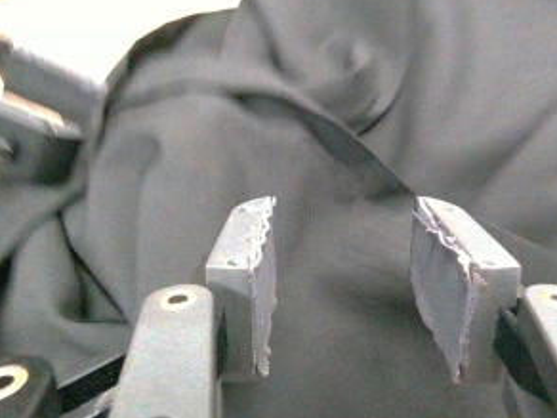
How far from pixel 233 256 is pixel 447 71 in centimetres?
17.8

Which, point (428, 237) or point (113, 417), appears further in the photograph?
point (428, 237)

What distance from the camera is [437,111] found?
201mm

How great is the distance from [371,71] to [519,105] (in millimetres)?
75

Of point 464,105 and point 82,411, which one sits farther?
point 464,105

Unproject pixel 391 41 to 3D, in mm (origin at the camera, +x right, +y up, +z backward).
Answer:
(62, 92, -221)

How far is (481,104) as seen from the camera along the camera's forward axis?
196 mm

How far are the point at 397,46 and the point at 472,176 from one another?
0.084 meters

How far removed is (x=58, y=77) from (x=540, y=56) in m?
0.228

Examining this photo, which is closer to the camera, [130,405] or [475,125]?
[130,405]

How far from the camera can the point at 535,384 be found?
6.0cm

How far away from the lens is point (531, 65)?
19.8cm

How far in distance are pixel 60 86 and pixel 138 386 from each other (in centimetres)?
16.8

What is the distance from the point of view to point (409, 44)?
0.218 meters

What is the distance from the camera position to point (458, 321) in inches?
2.97

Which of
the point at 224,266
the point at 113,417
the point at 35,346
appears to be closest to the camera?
the point at 113,417

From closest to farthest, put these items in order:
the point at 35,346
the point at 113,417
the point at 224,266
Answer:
1. the point at 113,417
2. the point at 224,266
3. the point at 35,346

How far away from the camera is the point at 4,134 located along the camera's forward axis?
5.79 inches

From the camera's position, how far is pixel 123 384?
0.054m

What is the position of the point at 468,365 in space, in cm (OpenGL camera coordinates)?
(3.6, -3.0, -7.6)

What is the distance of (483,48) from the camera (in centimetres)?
20.6

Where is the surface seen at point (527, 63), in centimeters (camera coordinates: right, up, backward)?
(12.6, 7.3, -19.9)
